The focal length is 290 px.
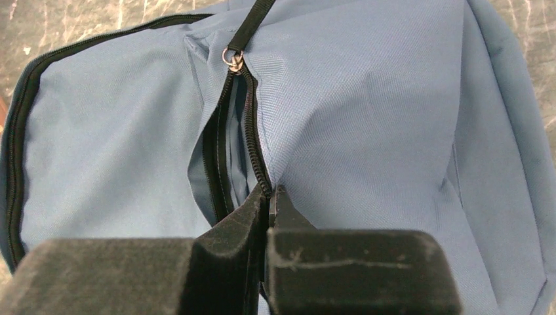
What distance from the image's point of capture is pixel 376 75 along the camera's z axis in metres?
0.15

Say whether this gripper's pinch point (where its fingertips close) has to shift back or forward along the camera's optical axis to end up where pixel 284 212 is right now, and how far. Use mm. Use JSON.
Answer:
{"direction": "back", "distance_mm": 48}

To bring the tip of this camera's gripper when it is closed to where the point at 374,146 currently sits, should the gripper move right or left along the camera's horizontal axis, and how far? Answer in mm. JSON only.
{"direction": "right", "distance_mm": 56}

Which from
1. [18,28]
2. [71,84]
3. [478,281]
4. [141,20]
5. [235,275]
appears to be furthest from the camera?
[18,28]

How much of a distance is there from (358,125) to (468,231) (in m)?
0.11

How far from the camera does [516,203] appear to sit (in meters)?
0.20

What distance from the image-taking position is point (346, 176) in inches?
6.00

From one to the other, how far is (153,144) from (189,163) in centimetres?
3.9

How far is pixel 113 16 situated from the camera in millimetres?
379

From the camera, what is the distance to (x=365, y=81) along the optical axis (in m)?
0.15

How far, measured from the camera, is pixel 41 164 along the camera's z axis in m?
0.23

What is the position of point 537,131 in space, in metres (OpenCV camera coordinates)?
(0.184, -0.018, 0.204)

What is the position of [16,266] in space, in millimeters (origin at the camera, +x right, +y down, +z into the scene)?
(-220, 90, 232)

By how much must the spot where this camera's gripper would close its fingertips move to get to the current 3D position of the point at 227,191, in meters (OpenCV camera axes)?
(-0.035, 0.007, 0.062)

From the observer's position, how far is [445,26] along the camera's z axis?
17.3 cm

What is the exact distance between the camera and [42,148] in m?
0.23

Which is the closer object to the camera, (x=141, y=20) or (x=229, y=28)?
(x=229, y=28)

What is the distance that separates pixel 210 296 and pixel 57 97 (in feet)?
0.86

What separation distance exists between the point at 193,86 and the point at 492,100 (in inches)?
8.66

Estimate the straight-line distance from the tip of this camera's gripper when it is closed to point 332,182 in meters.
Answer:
0.03

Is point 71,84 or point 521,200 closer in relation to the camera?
point 521,200

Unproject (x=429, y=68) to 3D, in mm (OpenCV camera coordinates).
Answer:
(85, -51, 165)

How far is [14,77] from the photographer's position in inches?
15.62

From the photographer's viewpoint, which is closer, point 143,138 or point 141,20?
point 143,138

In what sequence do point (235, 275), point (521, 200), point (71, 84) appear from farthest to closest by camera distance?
1. point (71, 84)
2. point (521, 200)
3. point (235, 275)

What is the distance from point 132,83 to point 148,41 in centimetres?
3.2

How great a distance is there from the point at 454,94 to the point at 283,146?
12.1 centimetres
